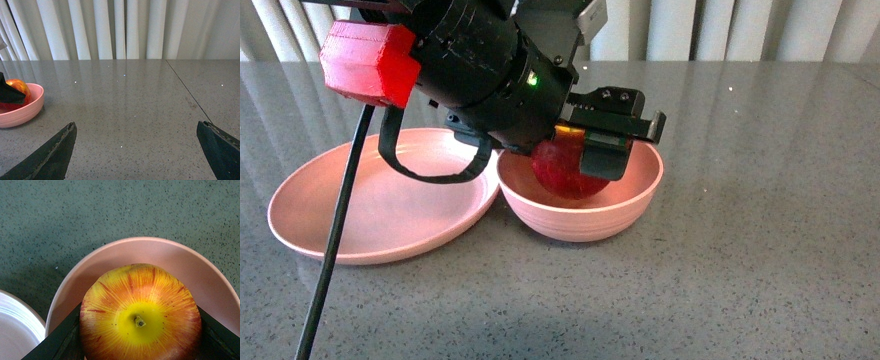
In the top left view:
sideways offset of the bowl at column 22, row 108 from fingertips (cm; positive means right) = -20.2
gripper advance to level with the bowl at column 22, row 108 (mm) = 160
